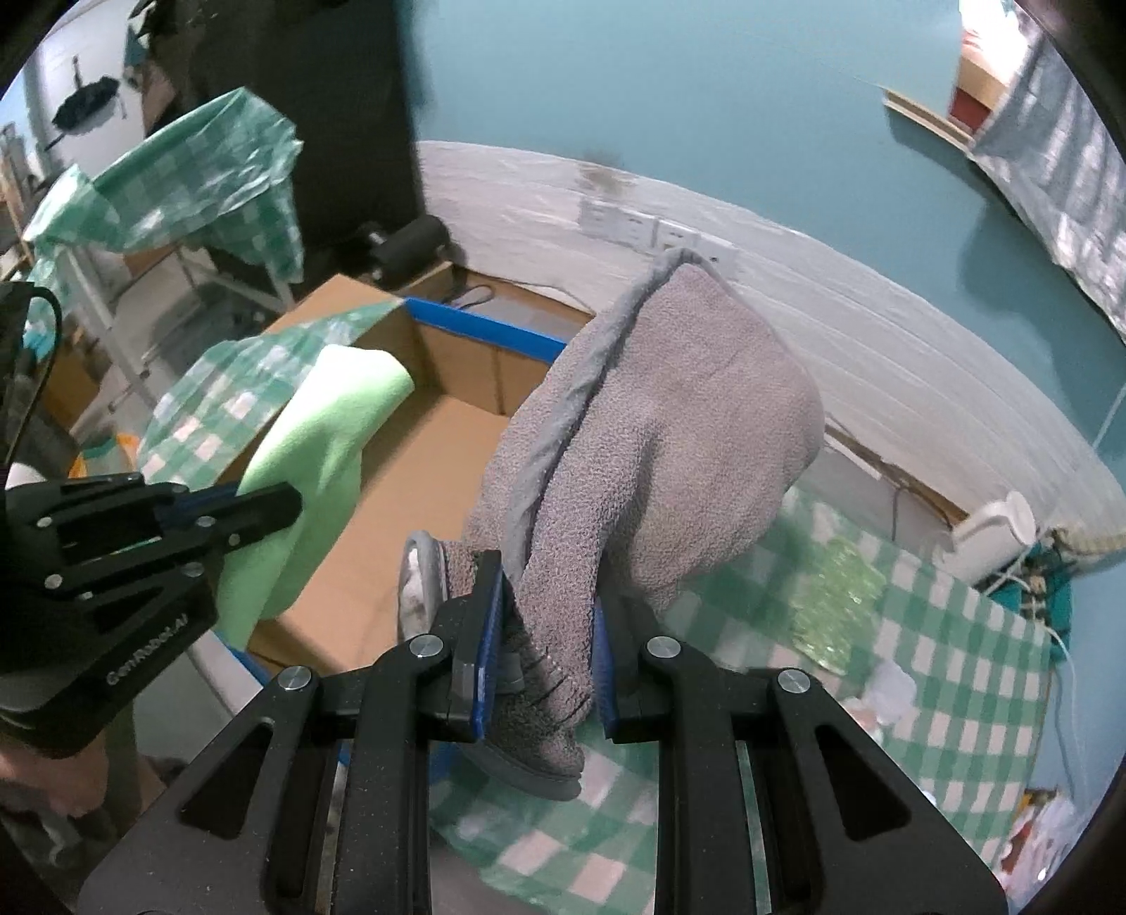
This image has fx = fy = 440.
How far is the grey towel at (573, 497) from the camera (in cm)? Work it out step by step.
Actual span ≈ 6.7 cm
Edge pixels: (499, 444), (684, 577)
Span in pixels = √((684 − 499)² + (577 − 444)²) = 228 px
Distance from the camera = focal length × actual span / span in pixels = 440 × 6.7 / 228 = 12.9 cm
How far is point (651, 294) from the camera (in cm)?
13.7
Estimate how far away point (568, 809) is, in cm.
21.4
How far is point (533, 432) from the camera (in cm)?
12.0
